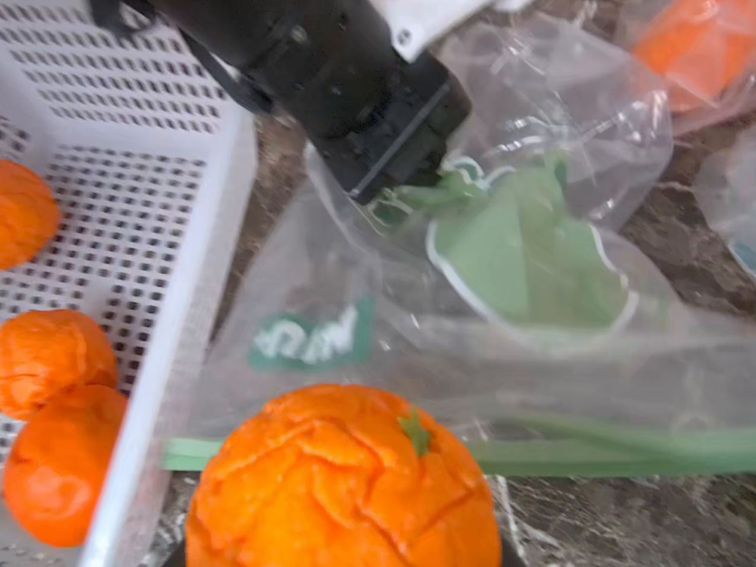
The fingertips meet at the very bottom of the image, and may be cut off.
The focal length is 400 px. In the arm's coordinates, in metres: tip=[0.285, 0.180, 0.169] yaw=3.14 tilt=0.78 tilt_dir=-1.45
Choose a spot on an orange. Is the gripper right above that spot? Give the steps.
Orange: pixel (341, 530)
Where the gripper would land: (343, 542)
Gap right in the image ≈ 0.004 m
Gap up in the image ≈ 0.007 m
Image right, in the arm's axes = (cos(yaw), sin(yaw)) = (cos(3.14), sin(3.14)) = (-1.000, 0.002)
Image up, in the arm's axes = (-sin(yaw), cos(yaw)) = (-0.002, -1.000)
Move = gap right · image right + gap up · image up = 0.004 · (-1.000, 0.002) + 0.007 · (-0.002, -1.000) = (-0.004, -0.007) m
Goal = tip + move = (0.285, 0.180) + (-0.004, -0.007) = (0.281, 0.173) m
Distance to move = √((-0.004)² + (-0.007)²) = 0.008 m
Lined up (within 0.02 m)? 0.008 < 0.02, so yes
